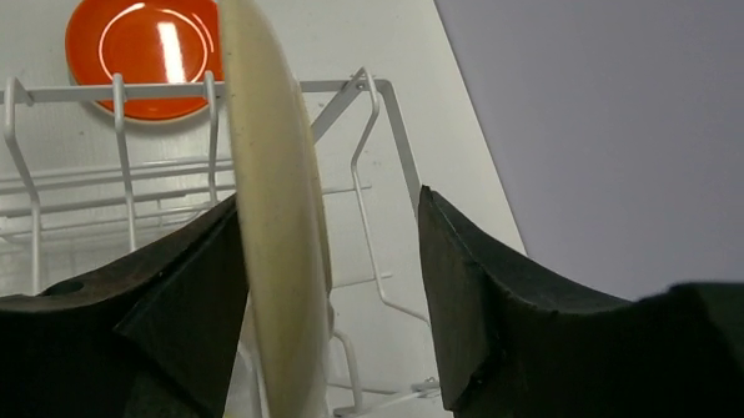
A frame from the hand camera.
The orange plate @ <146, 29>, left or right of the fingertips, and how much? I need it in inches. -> Left: 7.9 inches
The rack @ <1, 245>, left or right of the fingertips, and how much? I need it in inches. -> Left: 10.8 inches
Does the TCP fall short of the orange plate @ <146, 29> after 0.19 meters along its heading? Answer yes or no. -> Yes
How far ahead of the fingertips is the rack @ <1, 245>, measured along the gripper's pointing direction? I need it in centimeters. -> 9.9 centimeters
